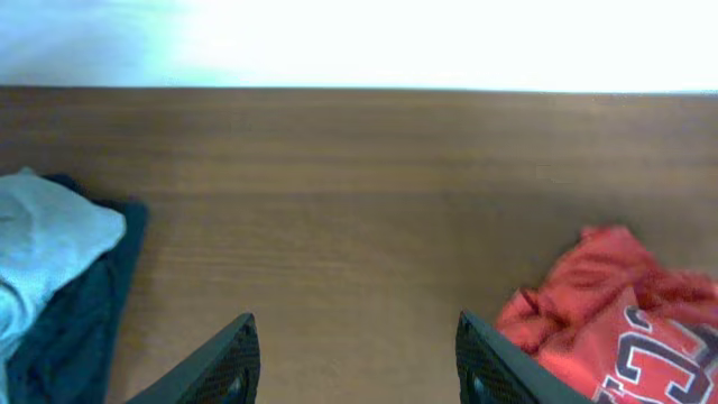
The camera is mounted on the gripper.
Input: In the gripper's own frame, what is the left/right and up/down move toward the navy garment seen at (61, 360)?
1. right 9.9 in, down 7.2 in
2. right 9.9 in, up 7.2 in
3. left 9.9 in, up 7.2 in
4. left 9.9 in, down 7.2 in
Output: 4. left 9.9 in, down 7.2 in
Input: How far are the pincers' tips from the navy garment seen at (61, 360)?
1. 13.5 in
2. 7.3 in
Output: 1. 13.5 in
